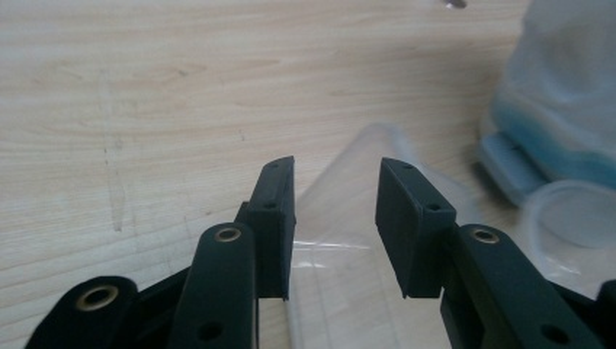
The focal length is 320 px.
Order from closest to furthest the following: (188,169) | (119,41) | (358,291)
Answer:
(358,291)
(188,169)
(119,41)

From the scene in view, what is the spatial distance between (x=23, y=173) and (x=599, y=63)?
0.368 meters

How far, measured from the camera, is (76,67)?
265mm

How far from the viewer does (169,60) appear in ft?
0.952

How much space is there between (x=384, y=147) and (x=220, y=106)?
0.147 metres

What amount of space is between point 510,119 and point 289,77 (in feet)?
0.649

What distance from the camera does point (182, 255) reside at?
0.196m

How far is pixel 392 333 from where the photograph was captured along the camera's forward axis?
0.637 ft

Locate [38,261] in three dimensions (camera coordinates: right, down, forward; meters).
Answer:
(-0.155, 0.049, 0.180)

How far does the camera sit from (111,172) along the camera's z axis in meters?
0.218

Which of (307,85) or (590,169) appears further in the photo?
(307,85)

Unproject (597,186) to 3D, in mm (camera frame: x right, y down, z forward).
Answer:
(188, 8, 203)

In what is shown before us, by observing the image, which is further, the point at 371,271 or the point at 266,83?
the point at 266,83

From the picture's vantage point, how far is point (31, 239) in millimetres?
185

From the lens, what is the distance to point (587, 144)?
0.197m

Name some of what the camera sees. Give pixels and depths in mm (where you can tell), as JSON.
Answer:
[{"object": "clear container", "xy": [342, 240]}, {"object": "round dish", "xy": [574, 218], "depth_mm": 239}]

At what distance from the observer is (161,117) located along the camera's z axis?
0.828ft

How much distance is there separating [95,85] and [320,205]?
0.210m
